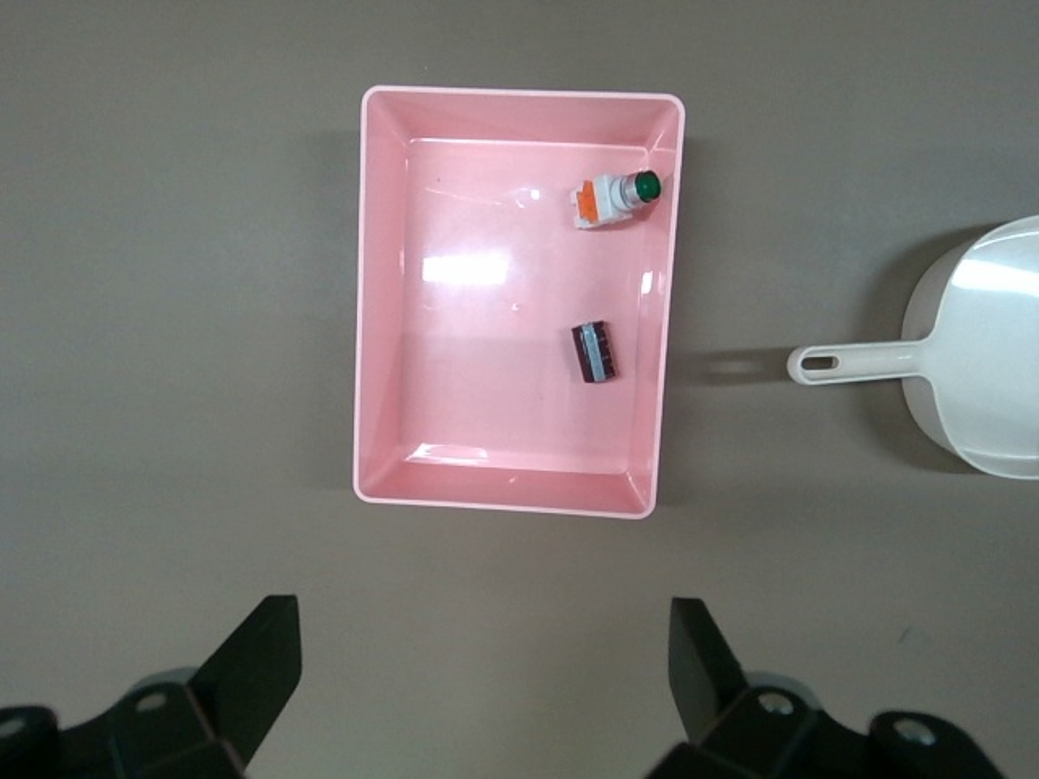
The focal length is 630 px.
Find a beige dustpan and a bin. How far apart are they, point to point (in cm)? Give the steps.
Beige dustpan: pixel (991, 349), depth ≈ 57.0 cm
Bin: pixel (487, 375), depth ≈ 58.8 cm
Offset across the image ≈ 46.1 cm
Depth offset = 58.8 - 57.0 = 1.8 cm
Distance = √(offset across the image² + depth offset²) = √(46.1² + 1.8²) = 46.1 cm
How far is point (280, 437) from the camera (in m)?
0.597
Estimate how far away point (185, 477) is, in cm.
60.4
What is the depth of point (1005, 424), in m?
0.576
